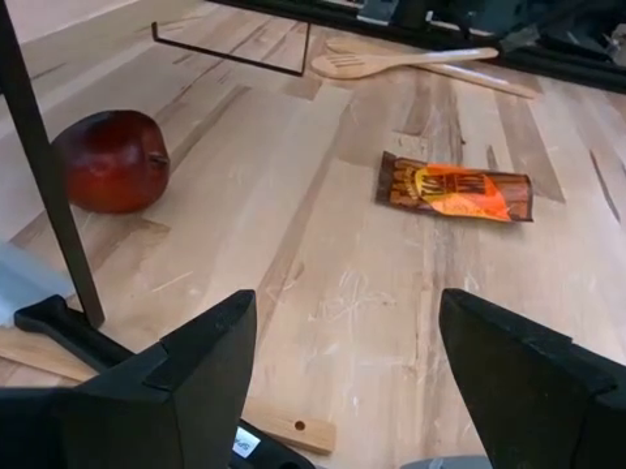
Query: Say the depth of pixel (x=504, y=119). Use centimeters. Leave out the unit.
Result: 51.6
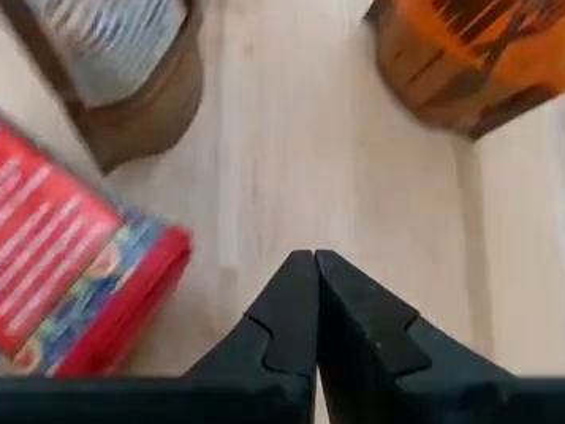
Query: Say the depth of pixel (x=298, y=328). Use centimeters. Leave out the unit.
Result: 7.1
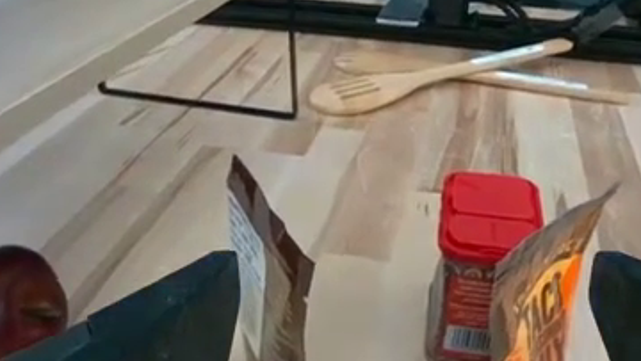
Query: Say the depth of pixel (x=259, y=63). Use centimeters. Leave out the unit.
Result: 63.8
